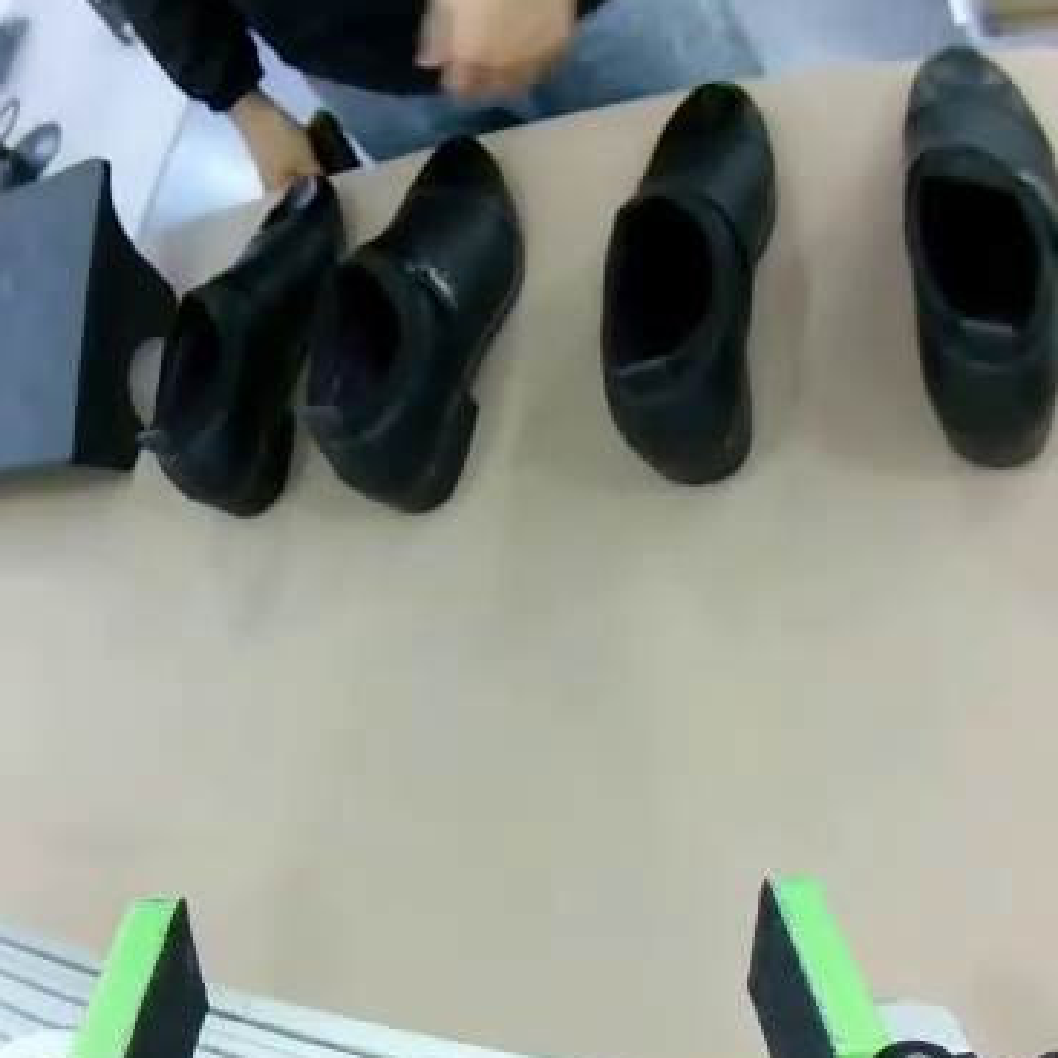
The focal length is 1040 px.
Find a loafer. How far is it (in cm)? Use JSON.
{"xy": [416, 304], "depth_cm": 57.0}
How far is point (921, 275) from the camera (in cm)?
42.2
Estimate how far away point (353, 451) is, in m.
0.569
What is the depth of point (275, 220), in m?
0.721
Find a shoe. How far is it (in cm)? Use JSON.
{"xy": [693, 232], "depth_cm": 50.7}
